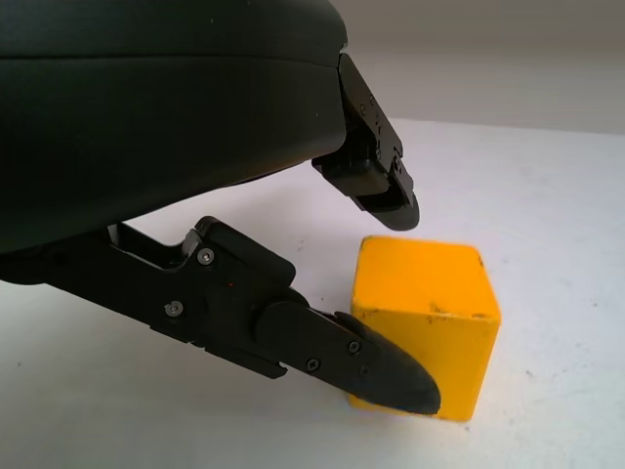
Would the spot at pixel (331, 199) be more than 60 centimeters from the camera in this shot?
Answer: no
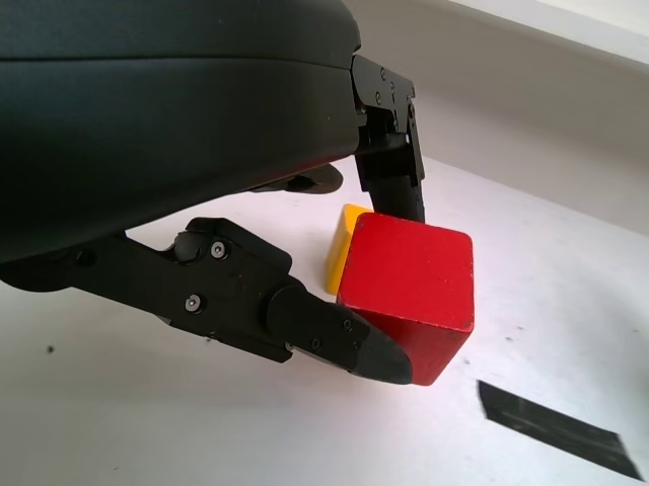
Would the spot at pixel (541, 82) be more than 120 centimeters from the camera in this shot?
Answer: no
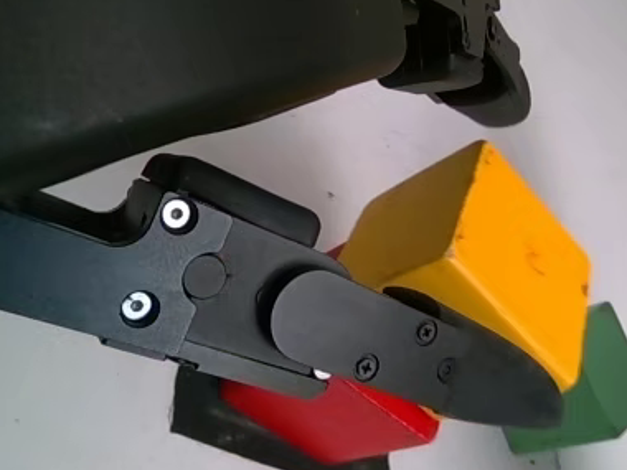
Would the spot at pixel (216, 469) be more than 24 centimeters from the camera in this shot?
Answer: no
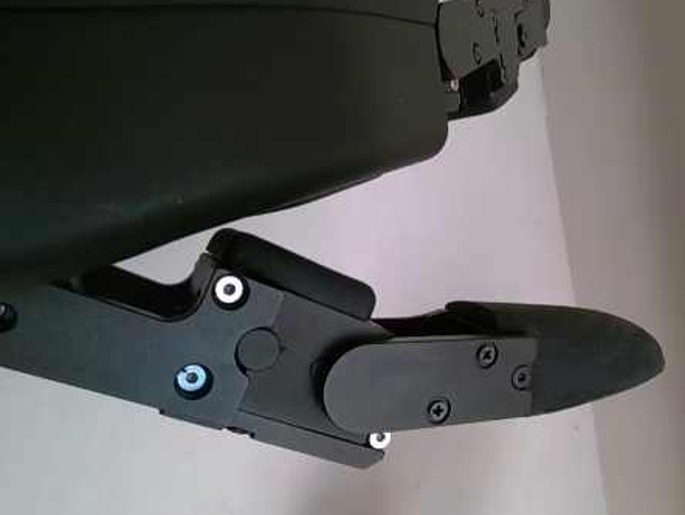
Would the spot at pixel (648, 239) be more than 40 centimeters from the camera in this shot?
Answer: yes
